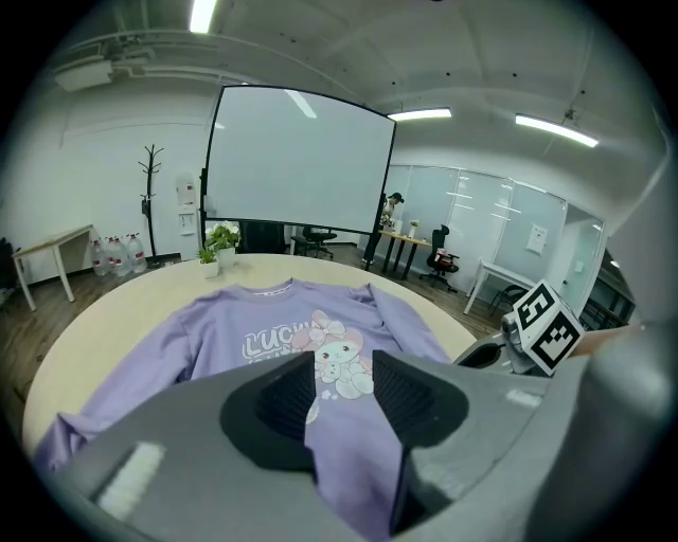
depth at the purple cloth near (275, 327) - 0.27 m.
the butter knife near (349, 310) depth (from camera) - Not in frame.
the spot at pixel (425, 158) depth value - 2.84 m.
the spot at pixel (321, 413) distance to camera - 0.14 m.
